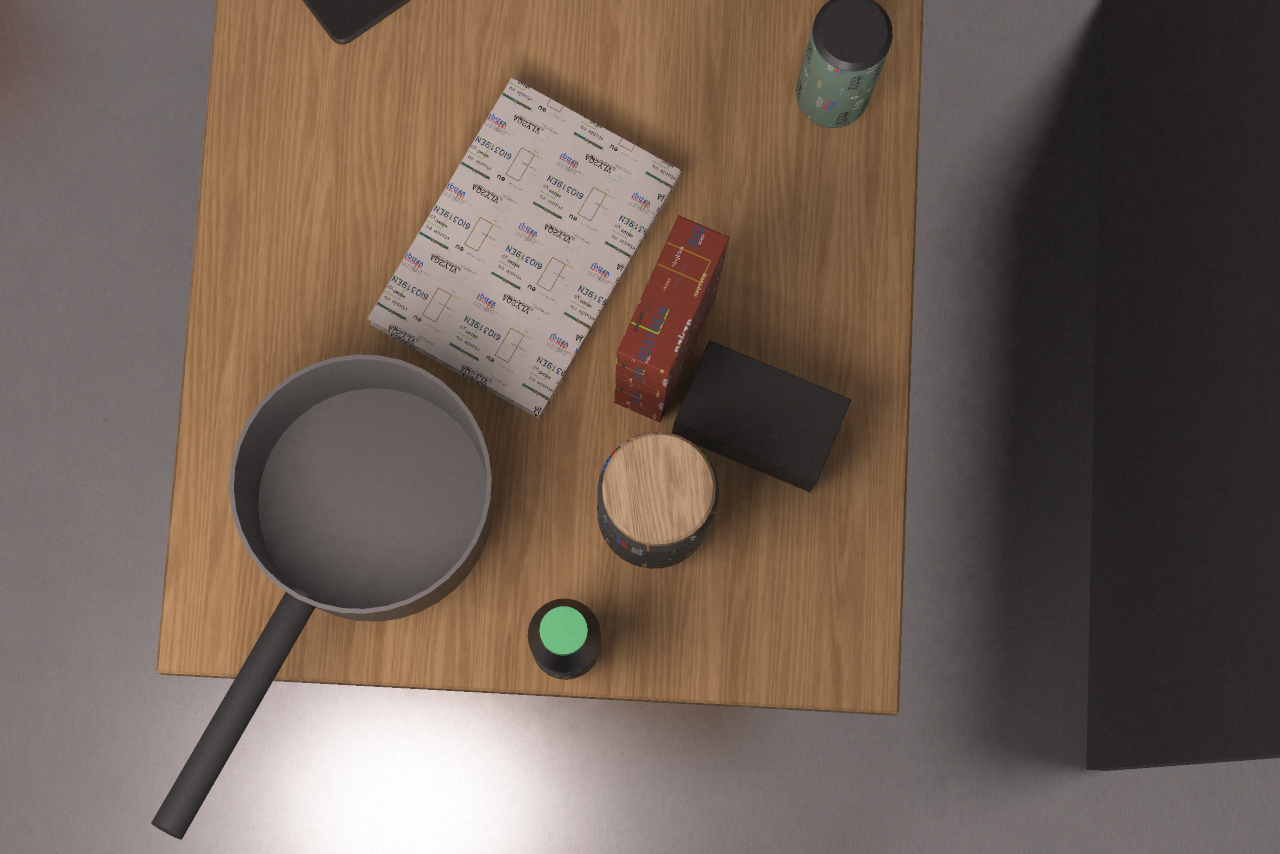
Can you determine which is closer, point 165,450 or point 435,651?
point 435,651

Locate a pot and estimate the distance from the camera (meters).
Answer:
[344,520], 1.550 meters

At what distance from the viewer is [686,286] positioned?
1.404 meters

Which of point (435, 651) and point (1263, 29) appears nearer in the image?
point (435, 651)

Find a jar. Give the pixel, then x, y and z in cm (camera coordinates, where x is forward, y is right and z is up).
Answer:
(656, 499), at (143.4, 1.0, -4.6)

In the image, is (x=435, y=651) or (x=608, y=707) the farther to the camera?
(x=608, y=707)

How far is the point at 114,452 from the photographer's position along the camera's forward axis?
2.280 meters

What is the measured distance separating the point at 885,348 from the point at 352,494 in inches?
15.17

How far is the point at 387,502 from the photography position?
1.553 m

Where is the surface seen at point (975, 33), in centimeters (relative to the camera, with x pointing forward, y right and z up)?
(237.3, 35.3, 41.4)

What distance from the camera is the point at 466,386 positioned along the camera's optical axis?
5.157ft

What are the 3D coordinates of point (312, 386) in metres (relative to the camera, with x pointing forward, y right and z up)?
(1.515, -0.220, 0.027)

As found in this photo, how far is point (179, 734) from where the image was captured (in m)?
2.234

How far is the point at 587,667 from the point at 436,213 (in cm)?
33.6

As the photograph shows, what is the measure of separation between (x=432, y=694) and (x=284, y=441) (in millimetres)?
734

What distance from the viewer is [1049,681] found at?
2.261 meters

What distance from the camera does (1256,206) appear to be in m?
1.754

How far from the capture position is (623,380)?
1477 mm

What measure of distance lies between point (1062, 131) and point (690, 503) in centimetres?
107.1
